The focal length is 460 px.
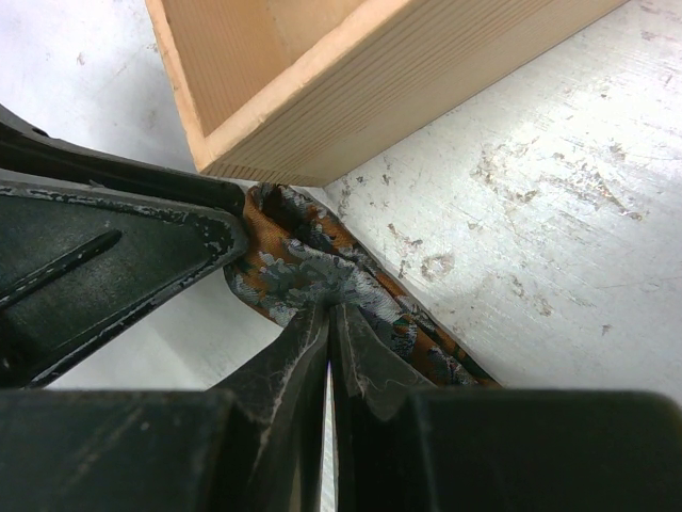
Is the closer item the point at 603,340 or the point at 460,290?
the point at 603,340

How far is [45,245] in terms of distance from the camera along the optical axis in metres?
0.12

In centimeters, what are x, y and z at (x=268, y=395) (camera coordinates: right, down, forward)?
(-1.2, 2.2, 7.4)

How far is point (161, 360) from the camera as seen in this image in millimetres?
223

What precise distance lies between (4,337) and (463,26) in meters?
0.14

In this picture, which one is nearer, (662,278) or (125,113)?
(662,278)

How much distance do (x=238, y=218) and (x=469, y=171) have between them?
7.7cm

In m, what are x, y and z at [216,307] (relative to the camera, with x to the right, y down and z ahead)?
(-0.053, 0.022, 0.197)

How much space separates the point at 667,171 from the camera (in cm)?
10.5

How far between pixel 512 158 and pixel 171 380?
180 millimetres

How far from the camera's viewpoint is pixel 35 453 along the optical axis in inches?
1.19

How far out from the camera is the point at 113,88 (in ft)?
0.77

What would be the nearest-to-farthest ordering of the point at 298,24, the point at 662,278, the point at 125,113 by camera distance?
the point at 662,278, the point at 298,24, the point at 125,113

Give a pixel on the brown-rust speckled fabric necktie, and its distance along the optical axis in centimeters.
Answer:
[374,304], 14.1 centimeters

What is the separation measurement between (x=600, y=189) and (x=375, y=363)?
71mm

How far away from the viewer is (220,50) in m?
0.13

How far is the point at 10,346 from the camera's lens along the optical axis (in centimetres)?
12.8

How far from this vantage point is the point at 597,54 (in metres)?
0.11
